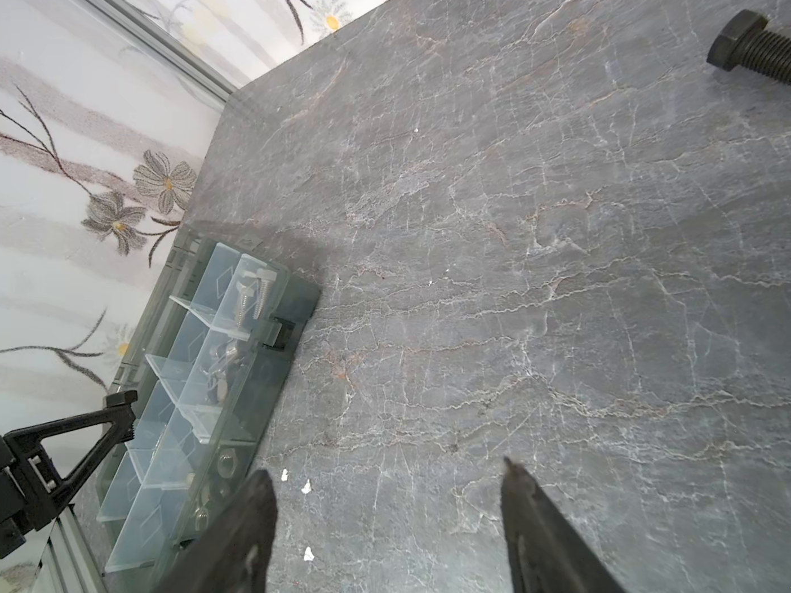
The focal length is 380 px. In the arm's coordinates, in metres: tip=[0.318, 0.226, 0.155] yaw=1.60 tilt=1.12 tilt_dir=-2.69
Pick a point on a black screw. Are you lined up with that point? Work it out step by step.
Black screw: at (772, 53)
Spot straight below the gripper: (566, 490)
Error right in the picture ~ 0.140 m
Error up in the picture ~ 0.172 m
Picture right, in the arm's axes = (cos(yaw), sin(yaw)) = (cos(1.60), sin(1.60)) = (-0.029, 1.000)
Picture up, in the arm's axes = (-sin(yaw), cos(yaw)) = (-1.000, -0.029)
Move = error right * picture right + error up * picture up = 0.140 * (-0.029, 1.000) + 0.172 * (-1.000, -0.029) = (-0.176, 0.135) m
Target = tip + move = (0.318, 0.226) + (-0.176, 0.135) = (0.142, 0.361) m
Distance to move = sqrt((-0.176)**2 + 0.135**2) = 0.222 m
Lined up (within 0.02 m)? 0.222 >= 0.02, so no
